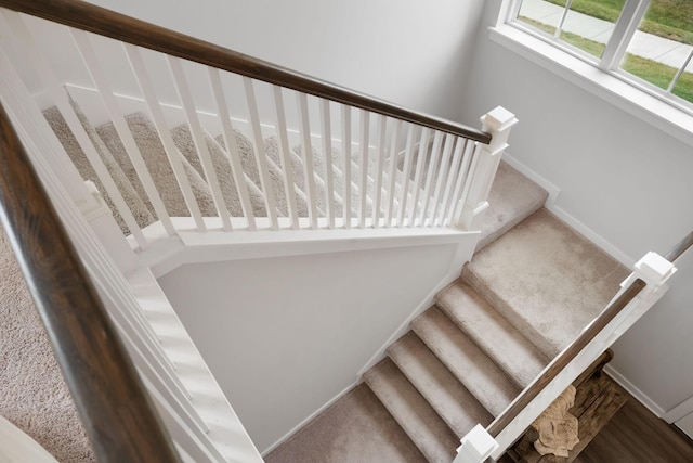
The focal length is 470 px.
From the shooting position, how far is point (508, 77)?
11.6 ft

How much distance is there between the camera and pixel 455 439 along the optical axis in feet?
10.5

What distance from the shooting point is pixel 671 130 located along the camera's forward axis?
9.01 feet

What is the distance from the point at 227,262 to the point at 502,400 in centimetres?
216

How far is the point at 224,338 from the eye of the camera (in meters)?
2.06

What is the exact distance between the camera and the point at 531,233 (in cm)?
361

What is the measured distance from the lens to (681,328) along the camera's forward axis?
2969mm

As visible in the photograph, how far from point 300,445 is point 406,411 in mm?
797

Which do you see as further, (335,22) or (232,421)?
(335,22)

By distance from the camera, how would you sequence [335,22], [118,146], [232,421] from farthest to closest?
[335,22], [118,146], [232,421]

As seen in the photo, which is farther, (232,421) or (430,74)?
(430,74)

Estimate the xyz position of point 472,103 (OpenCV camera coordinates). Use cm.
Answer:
(107, -109, 397)

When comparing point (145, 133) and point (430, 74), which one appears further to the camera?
point (430, 74)

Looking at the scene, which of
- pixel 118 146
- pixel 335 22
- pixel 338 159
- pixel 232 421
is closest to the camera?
pixel 232 421

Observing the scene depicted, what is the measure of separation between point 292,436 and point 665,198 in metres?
2.97

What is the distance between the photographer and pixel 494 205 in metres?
3.60

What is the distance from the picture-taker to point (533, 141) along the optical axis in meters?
3.63

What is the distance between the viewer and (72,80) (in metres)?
2.15

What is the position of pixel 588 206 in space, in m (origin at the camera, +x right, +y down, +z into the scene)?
(1.80, -0.19, 3.47)

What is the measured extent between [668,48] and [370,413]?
3.10 meters

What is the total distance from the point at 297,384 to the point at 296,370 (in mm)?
189

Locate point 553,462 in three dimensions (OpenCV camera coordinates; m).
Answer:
(1.38, 1.53, 3.10)

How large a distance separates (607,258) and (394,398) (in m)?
1.88
